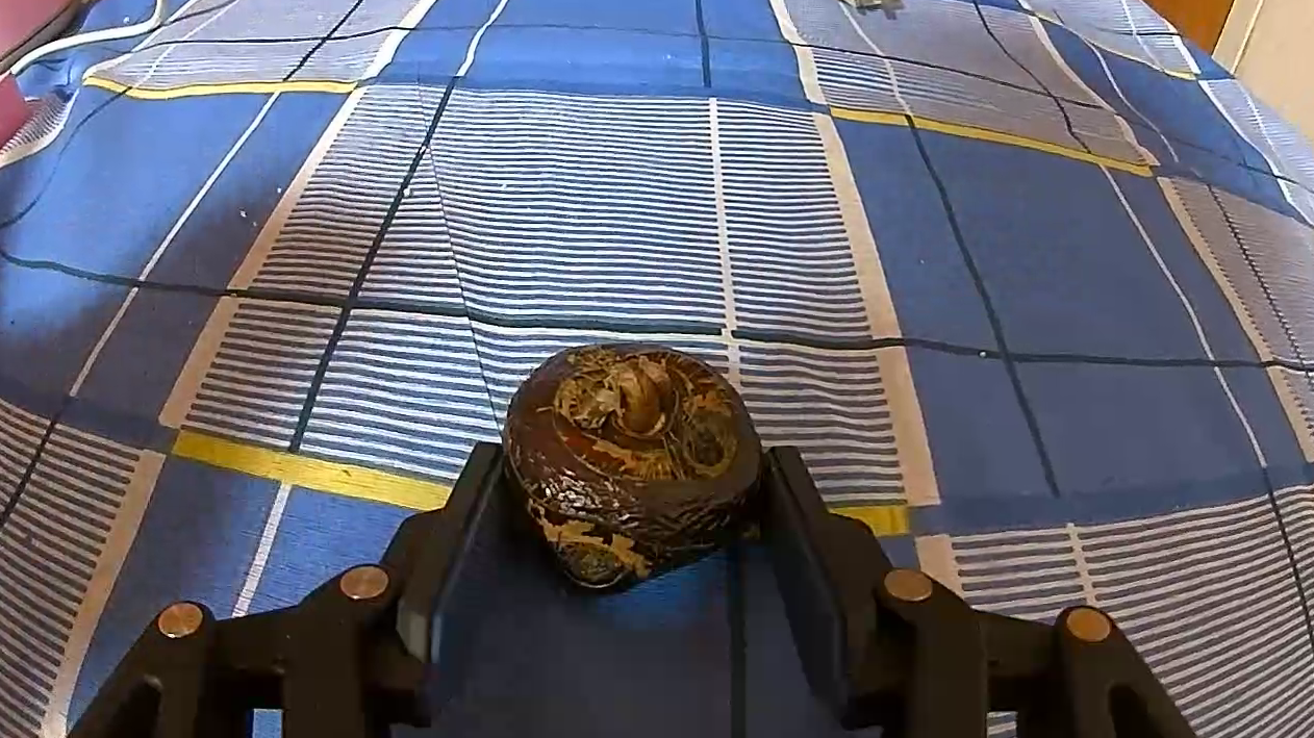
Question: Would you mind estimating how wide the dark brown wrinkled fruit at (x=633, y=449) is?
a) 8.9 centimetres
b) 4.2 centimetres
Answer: b) 4.2 centimetres

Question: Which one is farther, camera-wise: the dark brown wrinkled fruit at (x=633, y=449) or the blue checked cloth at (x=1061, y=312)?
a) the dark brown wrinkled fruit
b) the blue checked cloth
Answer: b) the blue checked cloth

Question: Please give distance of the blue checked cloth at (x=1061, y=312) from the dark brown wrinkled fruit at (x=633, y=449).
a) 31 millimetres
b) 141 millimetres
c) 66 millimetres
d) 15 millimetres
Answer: b) 141 millimetres

